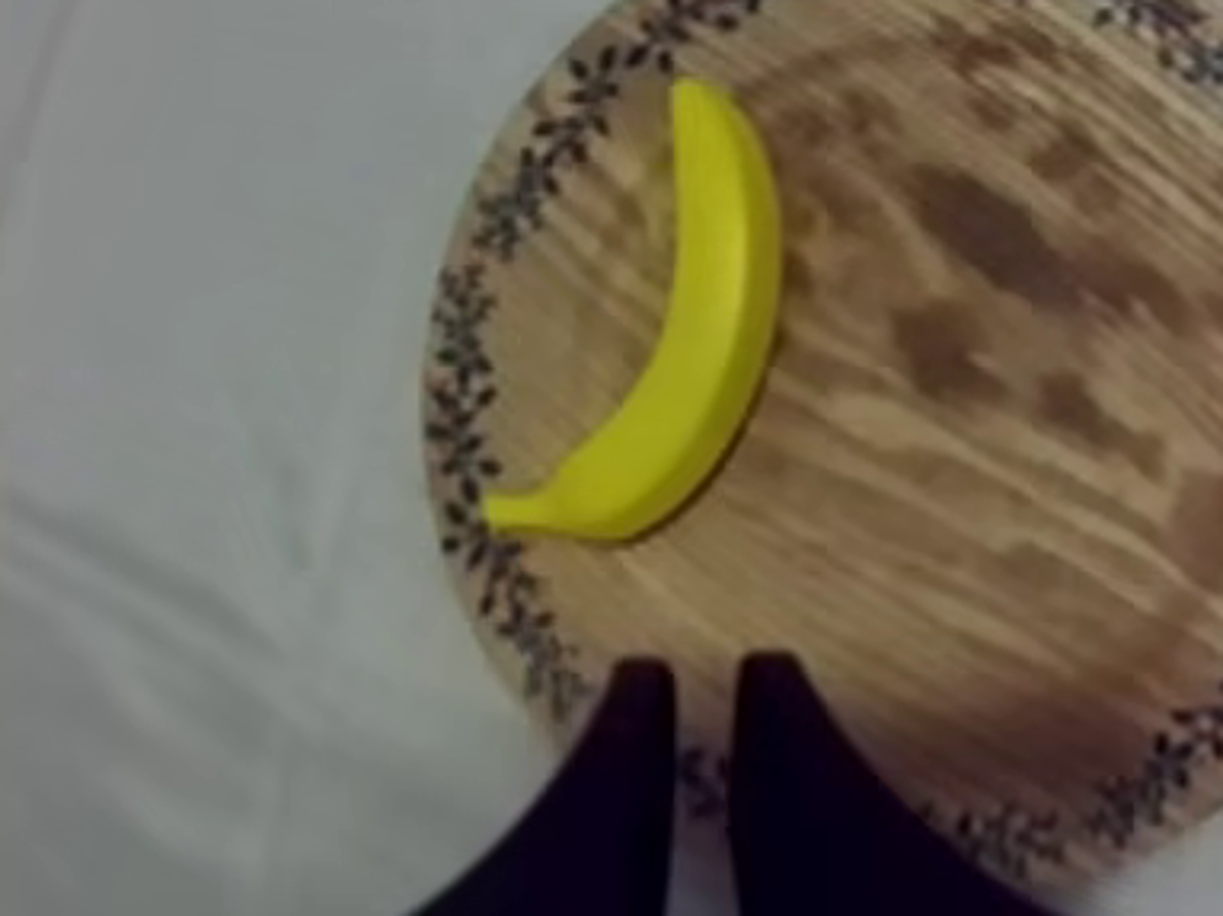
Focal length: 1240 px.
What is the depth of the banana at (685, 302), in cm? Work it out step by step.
Physical size ≈ 15.1 cm
Opposite edges: (578, 535), (759, 141)
Size in the image = sqrt((759 - 578)^2 + (535 - 141)^2) = 434 px
Distance = focal length * physical size / size in the image = 1240 * 15.1 / 434 = 43.1 cm
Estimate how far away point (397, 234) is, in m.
0.491
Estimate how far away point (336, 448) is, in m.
0.491
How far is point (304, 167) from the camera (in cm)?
51.1
